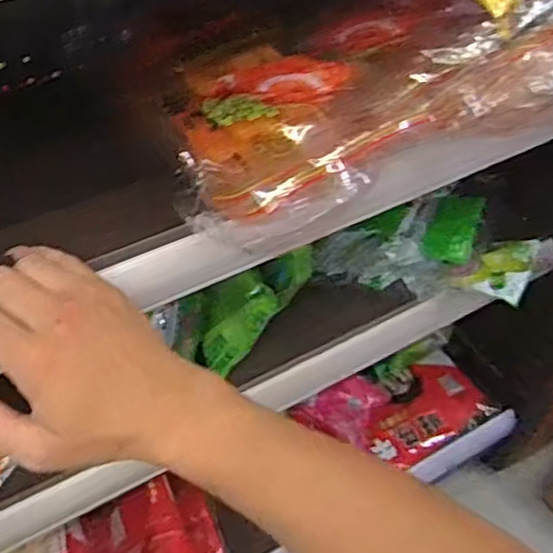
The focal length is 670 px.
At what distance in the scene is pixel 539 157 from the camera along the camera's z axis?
0.904m

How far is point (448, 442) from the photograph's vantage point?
1.058 m

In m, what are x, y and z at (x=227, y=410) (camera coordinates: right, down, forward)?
(-0.031, 0.070, 0.389)

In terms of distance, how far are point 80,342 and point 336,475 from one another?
0.156 m

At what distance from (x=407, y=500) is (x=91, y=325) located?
0.192m

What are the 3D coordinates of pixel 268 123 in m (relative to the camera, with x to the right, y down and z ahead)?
(-0.007, -0.103, 0.440)

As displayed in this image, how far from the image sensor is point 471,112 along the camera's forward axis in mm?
509

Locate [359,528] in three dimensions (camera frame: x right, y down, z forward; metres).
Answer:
(0.037, 0.127, 0.396)

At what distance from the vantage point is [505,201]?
1000mm

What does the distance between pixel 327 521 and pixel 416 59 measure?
0.311m

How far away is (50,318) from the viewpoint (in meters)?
0.356

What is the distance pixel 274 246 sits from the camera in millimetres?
422

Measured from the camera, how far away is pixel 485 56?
1.660 feet

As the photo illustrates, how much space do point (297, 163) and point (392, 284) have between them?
39.7 centimetres

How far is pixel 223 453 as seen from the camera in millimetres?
379

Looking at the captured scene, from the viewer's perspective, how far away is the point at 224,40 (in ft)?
1.622
